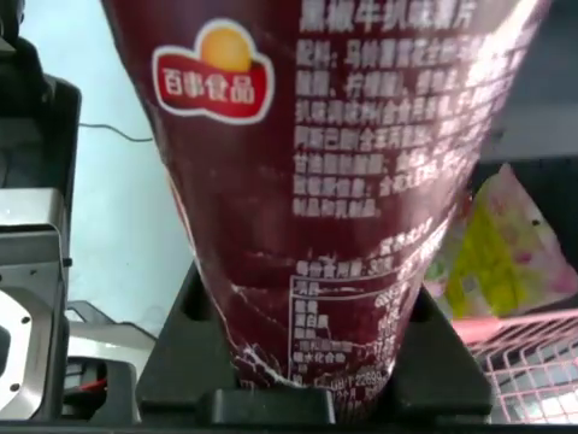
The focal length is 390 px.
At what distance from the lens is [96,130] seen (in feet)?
4.622

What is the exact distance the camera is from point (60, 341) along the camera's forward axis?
1.091 ft

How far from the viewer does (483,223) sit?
51.1cm

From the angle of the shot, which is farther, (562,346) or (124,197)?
(124,197)

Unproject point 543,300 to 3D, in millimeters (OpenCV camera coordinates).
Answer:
(279, 92, 459)

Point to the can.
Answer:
(344, 181)

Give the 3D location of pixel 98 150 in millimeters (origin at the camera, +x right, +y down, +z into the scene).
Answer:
(-679, -238, 1353)

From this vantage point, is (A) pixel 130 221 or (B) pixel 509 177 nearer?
(B) pixel 509 177

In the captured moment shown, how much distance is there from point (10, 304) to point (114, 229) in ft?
2.976

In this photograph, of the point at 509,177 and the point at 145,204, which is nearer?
the point at 509,177

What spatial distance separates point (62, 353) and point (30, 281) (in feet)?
0.249

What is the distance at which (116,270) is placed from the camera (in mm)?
1102

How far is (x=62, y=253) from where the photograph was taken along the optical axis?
37.2 cm

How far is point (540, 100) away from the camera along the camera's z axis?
7.05 inches

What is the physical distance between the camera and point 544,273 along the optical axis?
0.450 m

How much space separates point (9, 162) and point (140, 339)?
0.474 metres

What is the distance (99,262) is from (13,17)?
87.2cm

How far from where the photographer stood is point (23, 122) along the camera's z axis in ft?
1.355
